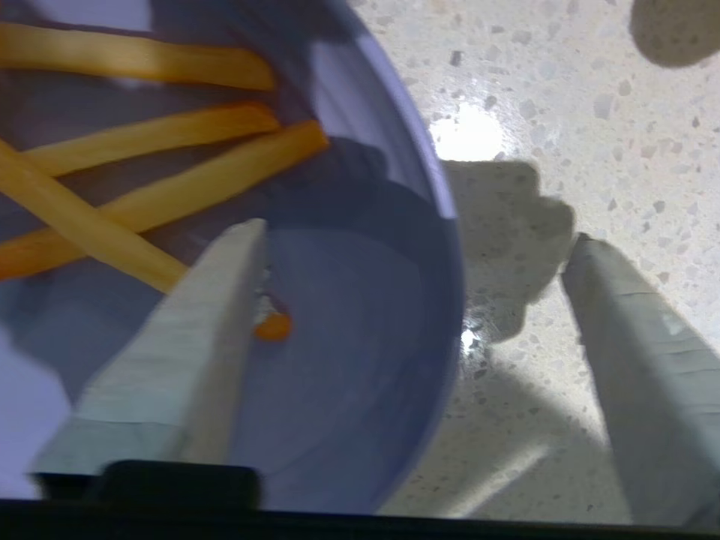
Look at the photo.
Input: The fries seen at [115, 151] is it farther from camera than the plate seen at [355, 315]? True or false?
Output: False.
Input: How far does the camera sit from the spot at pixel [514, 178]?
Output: Roughly 12.6 cm.
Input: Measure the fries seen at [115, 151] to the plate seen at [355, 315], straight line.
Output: Roughly 7.2 cm.
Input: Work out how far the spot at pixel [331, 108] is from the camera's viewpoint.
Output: Roughly 11.3 cm.
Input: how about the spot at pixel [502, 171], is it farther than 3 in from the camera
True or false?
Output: True.
